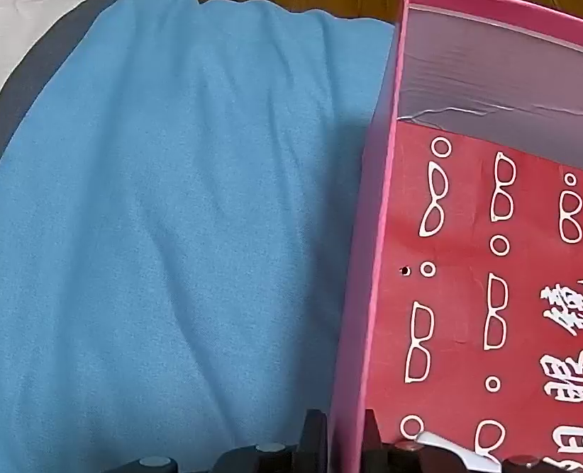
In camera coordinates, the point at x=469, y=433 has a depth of 0.18 m.
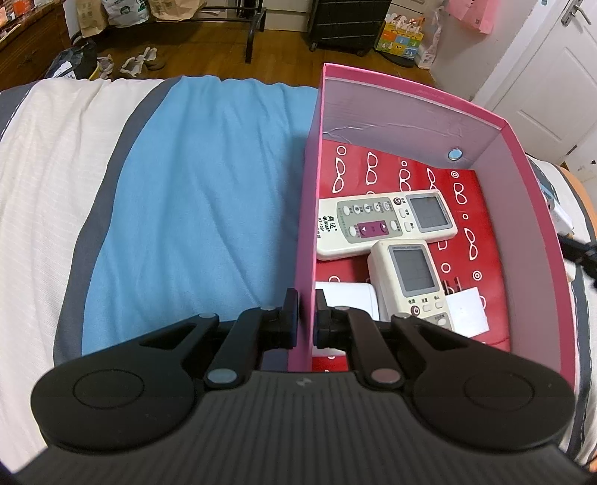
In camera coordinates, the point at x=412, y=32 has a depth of 1.20 m.
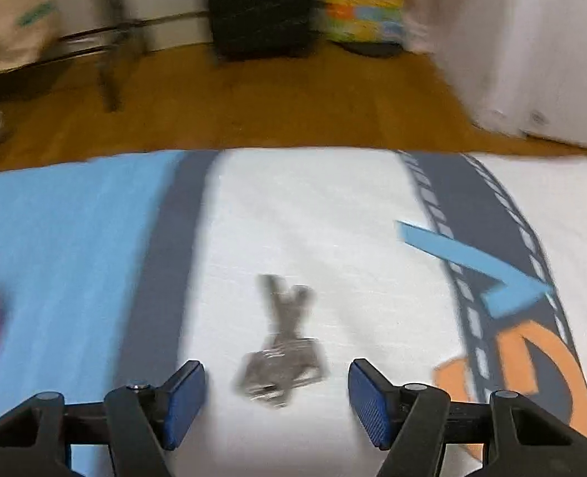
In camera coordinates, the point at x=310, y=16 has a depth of 1.18 m.
